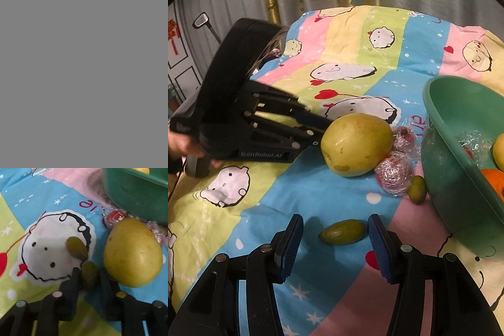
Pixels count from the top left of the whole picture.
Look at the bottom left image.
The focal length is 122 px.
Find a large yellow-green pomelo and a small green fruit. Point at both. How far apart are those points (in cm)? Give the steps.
Large yellow-green pomelo: pixel (132, 254), depth ≈ 8.2 cm
Small green fruit: pixel (89, 277), depth ≈ 10.8 cm
Difference in the image plane ≈ 3.9 cm
Depth difference = 10.8 - 8.2 = 2.6 cm
Total distance = √(difference in the image plane² + depth difference²) = √(3.9² + 2.6²) = 4.7 cm
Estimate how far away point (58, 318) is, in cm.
6.4
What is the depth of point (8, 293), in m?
0.106
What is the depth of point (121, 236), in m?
0.092
